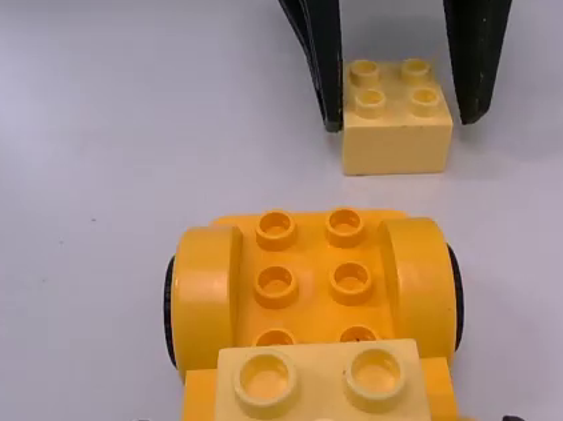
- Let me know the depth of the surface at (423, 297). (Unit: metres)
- 0.099 m
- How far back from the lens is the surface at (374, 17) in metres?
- 0.242 m
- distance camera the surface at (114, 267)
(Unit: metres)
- 0.149 m
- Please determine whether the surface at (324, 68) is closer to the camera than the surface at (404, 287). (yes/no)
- no
